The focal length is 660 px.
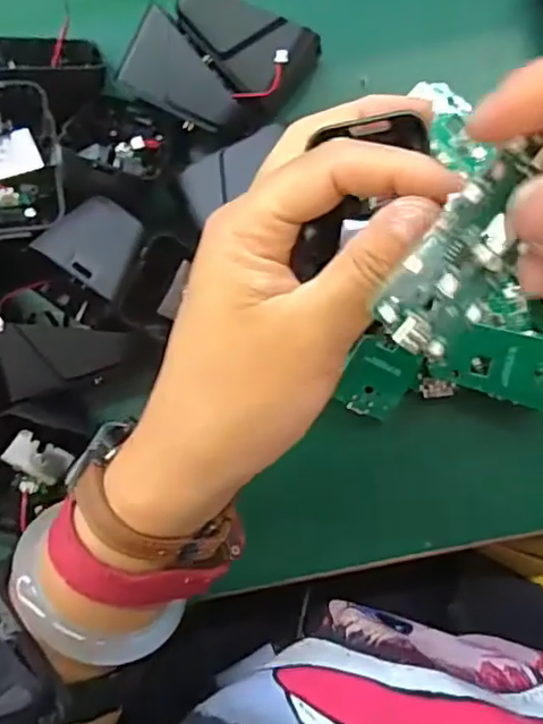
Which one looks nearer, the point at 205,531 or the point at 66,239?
the point at 205,531

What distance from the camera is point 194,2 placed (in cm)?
29.0

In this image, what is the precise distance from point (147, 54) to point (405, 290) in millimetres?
195

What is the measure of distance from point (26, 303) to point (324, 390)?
184mm

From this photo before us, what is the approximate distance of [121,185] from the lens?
0.897 feet

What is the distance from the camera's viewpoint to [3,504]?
1.039 feet

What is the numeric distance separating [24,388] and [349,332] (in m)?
0.17

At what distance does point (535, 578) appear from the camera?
17.98 inches

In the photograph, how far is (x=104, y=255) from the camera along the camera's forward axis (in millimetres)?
270

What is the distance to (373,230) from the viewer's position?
0.19 metres

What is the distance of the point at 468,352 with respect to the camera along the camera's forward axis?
30.9 centimetres

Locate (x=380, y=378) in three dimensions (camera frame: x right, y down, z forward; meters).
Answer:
(0.051, 0.006, 0.311)

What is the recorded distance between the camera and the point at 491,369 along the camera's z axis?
1.006ft

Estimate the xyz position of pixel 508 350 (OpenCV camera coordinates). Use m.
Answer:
(0.108, -0.007, 0.302)

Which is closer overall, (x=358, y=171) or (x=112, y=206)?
(x=358, y=171)

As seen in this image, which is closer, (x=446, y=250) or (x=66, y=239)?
(x=446, y=250)

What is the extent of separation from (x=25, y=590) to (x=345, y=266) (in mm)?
166

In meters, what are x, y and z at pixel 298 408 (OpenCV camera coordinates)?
(0.008, 0.013, 0.197)

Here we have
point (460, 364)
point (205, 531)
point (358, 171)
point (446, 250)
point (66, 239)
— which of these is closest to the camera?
point (446, 250)

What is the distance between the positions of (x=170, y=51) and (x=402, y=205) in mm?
161

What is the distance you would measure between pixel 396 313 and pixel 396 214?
0.04m

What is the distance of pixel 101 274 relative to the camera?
0.27 m

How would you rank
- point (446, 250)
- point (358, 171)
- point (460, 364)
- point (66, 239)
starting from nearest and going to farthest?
point (446, 250)
point (358, 171)
point (66, 239)
point (460, 364)
